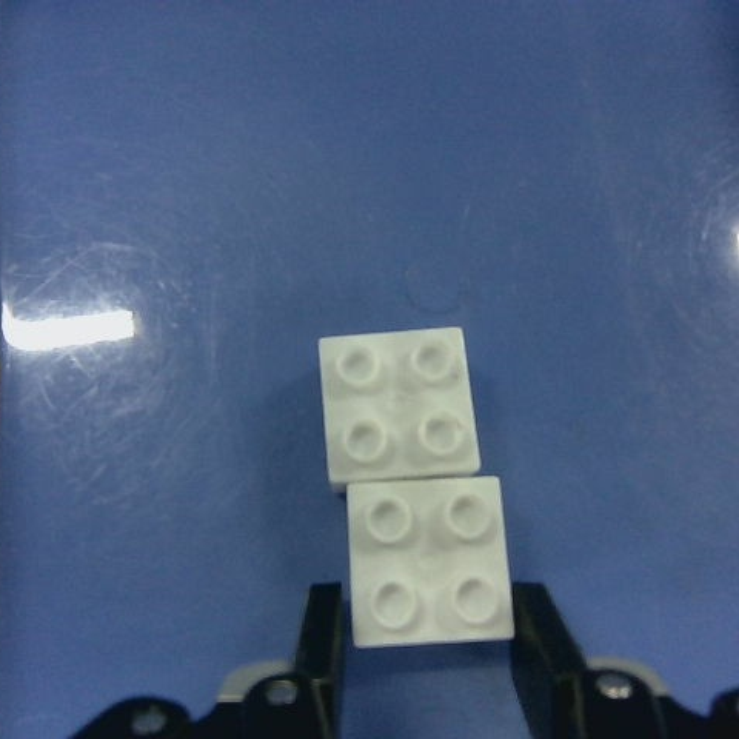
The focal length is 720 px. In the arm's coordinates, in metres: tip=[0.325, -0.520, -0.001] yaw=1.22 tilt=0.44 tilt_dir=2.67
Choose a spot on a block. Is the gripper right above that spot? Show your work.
Block: pixel (430, 581)
Going straight down, the gripper lands at: (426, 627)
Offset right in the image ~ -0.001 m
Offset up in the image ~ 0.009 m
Image right, in the arm's axes = (cos(yaw), sin(yaw)) = (cos(1.22), sin(1.22)) = (0.344, 0.939)
Image up, in the arm's axes = (-sin(yaw), cos(yaw)) = (-0.939, 0.344)
Move = offset right * image right + offset up * image up = -0.001 * (0.344, 0.939) + 0.009 * (-0.939, 0.344) = (-0.009, 0.002) m
Goal = tip + move = (0.325, -0.520) + (-0.009, 0.002) = (0.316, -0.518) m
Length of the move = sqrt((-0.009)**2 + 0.002**2) = 0.009 m
Lined up (within 0.02 m)? 0.009 < 0.02, so yes
